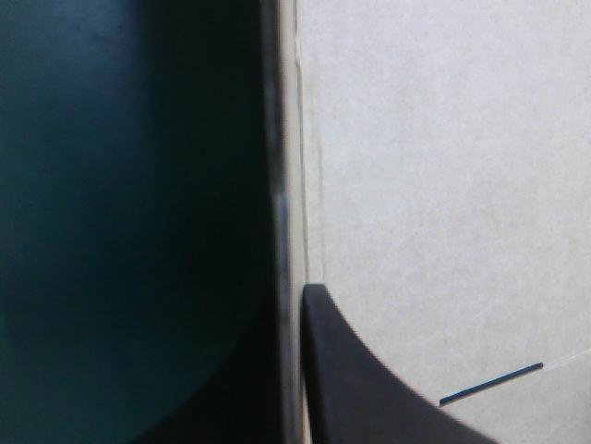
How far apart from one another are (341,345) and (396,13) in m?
0.12

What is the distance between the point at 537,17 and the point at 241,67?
0.13m

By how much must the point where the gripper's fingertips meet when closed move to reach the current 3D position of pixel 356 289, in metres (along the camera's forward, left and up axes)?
(0.056, -0.023, -0.003)

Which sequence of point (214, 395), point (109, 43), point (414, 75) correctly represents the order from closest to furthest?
1. point (214, 395)
2. point (109, 43)
3. point (414, 75)

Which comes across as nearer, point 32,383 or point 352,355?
point 352,355

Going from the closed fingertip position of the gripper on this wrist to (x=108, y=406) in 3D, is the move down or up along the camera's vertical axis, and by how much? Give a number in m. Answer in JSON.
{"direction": "down", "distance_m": 0.031}

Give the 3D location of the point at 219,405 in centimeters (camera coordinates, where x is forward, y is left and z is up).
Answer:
(6.8, 1.1, -3.0)

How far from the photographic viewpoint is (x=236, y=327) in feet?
0.50

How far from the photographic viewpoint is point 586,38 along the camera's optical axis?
19.6 cm

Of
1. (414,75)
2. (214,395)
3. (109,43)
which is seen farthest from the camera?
(414,75)

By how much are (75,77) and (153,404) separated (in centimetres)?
10.1

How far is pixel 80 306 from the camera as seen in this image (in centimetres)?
13.1

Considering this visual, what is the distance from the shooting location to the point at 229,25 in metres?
0.13

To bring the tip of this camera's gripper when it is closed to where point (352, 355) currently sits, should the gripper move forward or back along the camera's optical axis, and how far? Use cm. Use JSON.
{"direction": "back", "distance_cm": 3.8}

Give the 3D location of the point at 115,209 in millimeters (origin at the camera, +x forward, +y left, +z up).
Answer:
(130, 50, -3)

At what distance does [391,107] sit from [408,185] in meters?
0.03

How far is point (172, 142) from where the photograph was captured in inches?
5.22

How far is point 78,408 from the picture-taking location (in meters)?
0.14

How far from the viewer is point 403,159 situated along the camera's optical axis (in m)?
0.17

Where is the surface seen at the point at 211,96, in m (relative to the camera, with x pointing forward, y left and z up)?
(0.135, 0.024, 0.030)

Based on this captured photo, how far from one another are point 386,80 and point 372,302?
8.5 centimetres

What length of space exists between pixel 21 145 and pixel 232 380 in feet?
0.28

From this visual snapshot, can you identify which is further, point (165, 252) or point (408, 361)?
point (408, 361)

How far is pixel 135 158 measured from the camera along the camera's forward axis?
13.0 centimetres

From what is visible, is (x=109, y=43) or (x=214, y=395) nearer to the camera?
(x=214, y=395)

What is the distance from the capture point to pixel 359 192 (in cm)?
16.8

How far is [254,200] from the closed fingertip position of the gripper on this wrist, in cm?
4.4
